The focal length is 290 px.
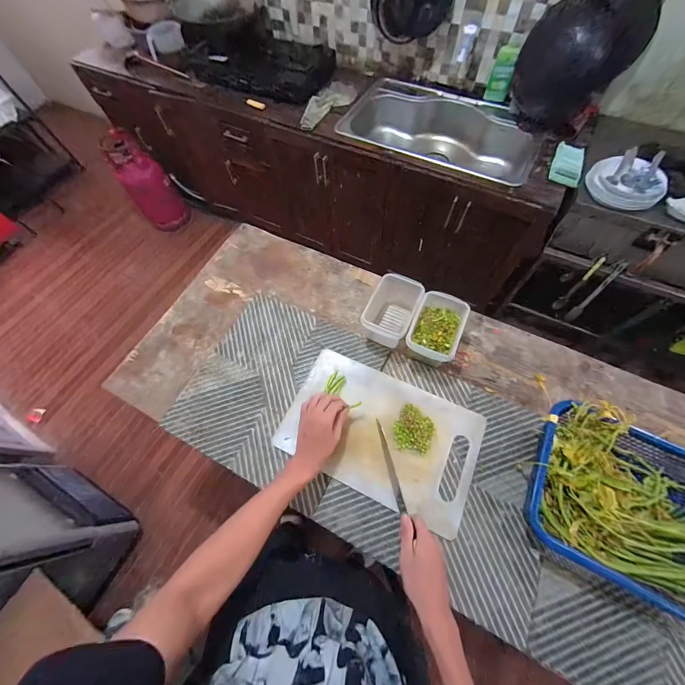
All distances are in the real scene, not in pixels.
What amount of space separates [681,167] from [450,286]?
81.1 cm

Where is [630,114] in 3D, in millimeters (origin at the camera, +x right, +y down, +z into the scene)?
(1130, -898, 1138)

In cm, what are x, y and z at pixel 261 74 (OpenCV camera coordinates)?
(-40.9, -135.0, 146.0)

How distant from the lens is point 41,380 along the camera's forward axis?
174.5cm

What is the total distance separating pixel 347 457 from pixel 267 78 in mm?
1845

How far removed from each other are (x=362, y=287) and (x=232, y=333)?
1.199 ft

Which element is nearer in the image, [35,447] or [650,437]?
[650,437]

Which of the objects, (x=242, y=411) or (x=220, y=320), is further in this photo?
(x=220, y=320)

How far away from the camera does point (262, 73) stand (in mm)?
1458

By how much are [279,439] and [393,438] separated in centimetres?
24.4

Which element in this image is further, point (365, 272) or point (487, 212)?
point (487, 212)

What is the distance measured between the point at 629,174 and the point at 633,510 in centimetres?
105.5

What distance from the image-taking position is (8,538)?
3.887ft

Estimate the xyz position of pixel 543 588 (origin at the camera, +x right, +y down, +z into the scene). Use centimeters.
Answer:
(34.9, 42.8, 50.3)

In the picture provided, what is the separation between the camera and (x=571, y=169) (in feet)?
3.44

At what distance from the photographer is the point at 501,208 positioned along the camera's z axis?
3.747 ft

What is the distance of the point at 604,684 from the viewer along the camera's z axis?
45.3 cm

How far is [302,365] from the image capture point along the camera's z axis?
69.8cm

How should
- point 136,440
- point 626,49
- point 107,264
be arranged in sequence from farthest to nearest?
point 107,264 > point 136,440 > point 626,49

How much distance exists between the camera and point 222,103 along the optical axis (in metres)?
1.56

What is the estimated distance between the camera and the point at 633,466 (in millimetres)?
557

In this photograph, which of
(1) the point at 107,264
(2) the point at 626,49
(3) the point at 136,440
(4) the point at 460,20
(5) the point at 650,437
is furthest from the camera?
(1) the point at 107,264

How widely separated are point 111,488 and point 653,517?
6.930ft
